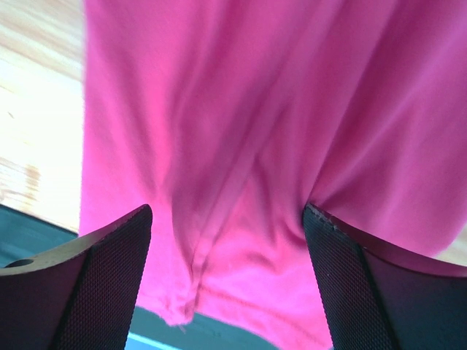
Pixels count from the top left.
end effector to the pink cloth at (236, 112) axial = 0.8 inches
